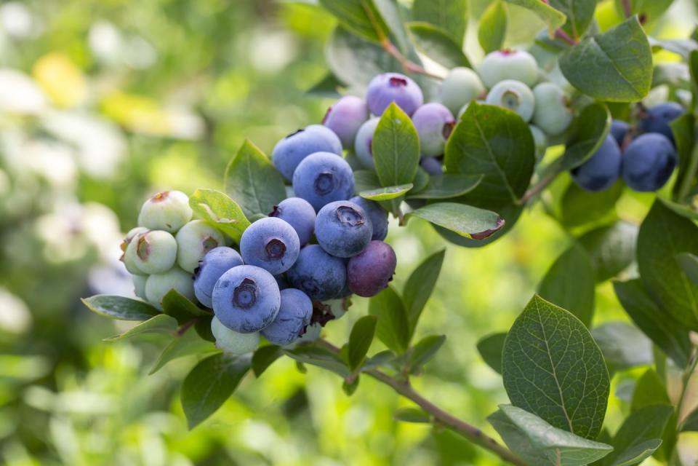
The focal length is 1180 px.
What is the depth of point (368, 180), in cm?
29.5
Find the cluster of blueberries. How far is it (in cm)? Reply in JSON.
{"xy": [635, 153], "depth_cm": 32.3}
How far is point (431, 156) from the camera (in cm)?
31.0
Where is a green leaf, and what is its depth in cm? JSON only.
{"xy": [556, 369], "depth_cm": 26.7}
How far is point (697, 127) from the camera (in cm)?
32.2
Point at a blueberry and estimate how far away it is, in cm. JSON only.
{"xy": [246, 298], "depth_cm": 25.8}
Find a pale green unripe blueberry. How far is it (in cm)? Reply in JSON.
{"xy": [508, 68], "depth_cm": 31.1}
